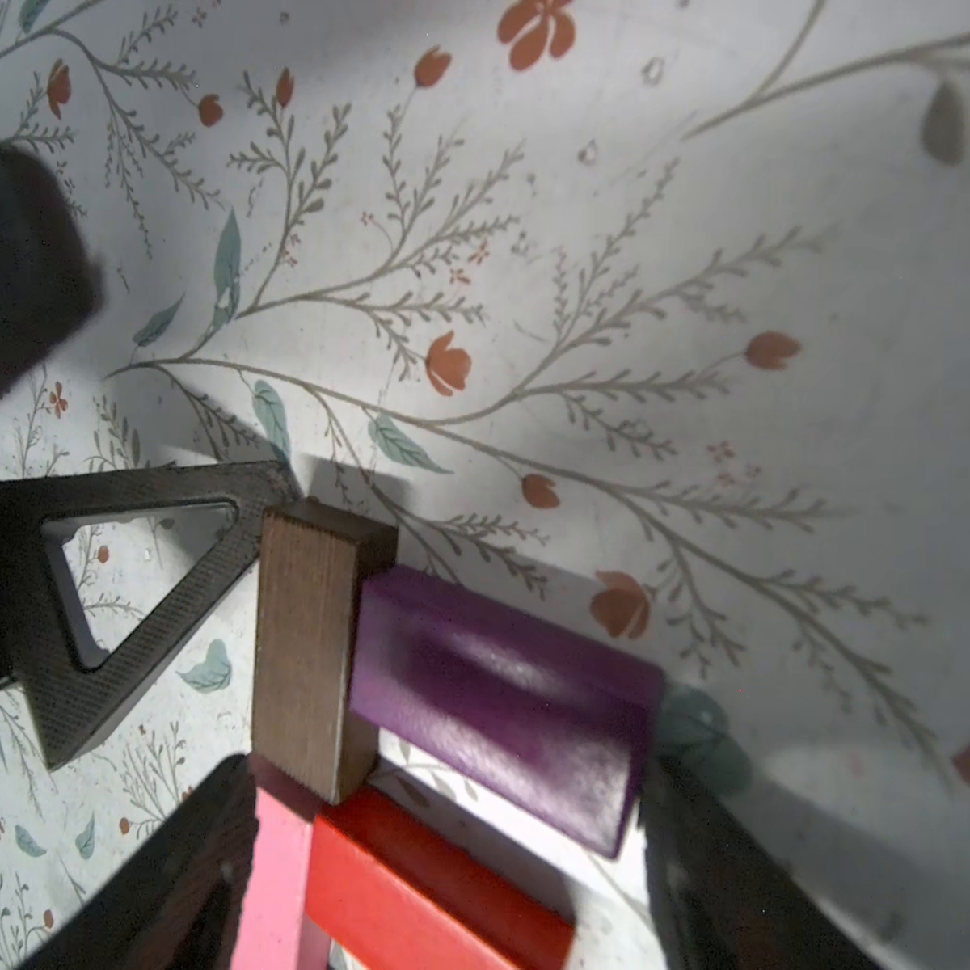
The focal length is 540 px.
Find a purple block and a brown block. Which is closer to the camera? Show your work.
Purple block: pixel (529, 705), depth ≈ 9.5 cm
Brown block: pixel (325, 547), depth ≈ 11.8 cm
Compare the depths: 9.5 < 11.8
Closer to the camera: purple block
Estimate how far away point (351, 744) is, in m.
0.13
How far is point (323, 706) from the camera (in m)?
0.12
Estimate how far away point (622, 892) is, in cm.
10.6
